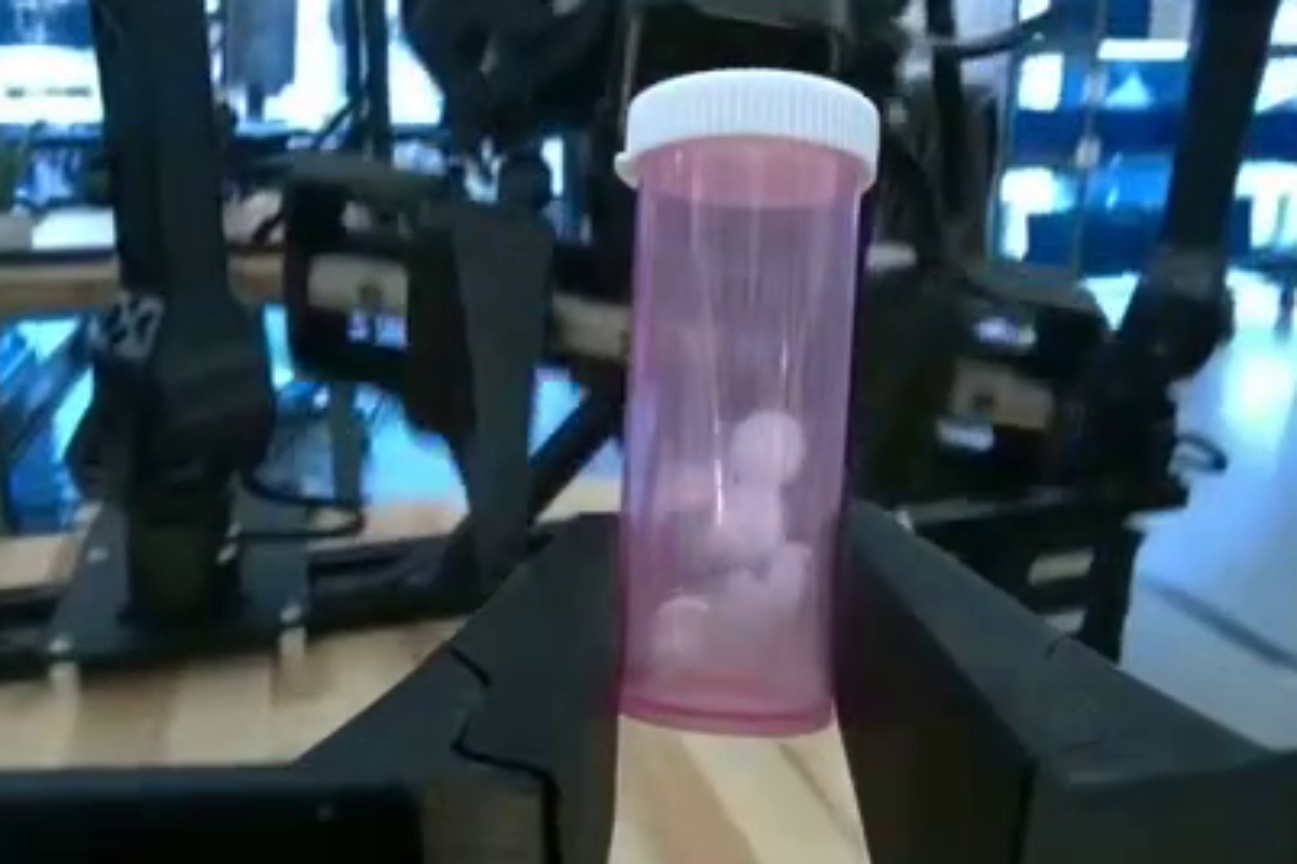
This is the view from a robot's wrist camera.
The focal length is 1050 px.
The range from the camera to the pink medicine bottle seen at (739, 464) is 9.9cm.
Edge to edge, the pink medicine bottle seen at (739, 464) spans 2.2cm.
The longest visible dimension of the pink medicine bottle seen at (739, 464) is 6.1cm.
